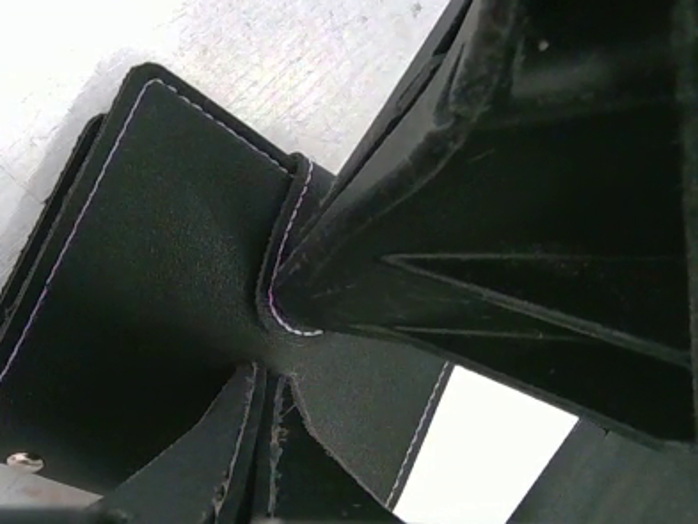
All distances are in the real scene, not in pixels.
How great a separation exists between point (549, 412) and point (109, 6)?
0.180 metres

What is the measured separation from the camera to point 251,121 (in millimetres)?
160

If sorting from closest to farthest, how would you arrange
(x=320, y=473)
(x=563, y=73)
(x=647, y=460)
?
(x=563, y=73)
(x=320, y=473)
(x=647, y=460)

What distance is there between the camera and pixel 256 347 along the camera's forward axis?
14.8 cm

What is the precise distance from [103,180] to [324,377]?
0.065m

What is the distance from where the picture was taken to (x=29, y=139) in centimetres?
13.2

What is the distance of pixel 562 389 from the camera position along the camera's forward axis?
11.3 centimetres

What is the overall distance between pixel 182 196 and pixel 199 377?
0.122ft

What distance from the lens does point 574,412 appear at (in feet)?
0.367

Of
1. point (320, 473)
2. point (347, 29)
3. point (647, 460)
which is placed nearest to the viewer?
point (320, 473)

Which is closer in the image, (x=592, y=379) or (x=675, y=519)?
(x=592, y=379)

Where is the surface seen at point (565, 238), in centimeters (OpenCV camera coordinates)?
(2.8, -0.3, 9.5)

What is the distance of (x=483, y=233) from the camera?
0.100m

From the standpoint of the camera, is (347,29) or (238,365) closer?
(238,365)

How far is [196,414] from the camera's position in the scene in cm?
14.2

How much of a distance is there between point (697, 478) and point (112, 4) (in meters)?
0.283

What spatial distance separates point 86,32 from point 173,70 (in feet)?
0.063

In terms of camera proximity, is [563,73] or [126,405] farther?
[126,405]

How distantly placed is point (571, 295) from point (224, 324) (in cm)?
7.3

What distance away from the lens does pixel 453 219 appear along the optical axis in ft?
0.325

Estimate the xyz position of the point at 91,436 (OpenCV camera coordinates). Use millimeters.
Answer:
(-50, 34, 130)

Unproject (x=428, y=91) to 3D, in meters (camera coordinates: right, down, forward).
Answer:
(0.009, -0.020, 0.085)

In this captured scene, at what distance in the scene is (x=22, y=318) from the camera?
0.122 m
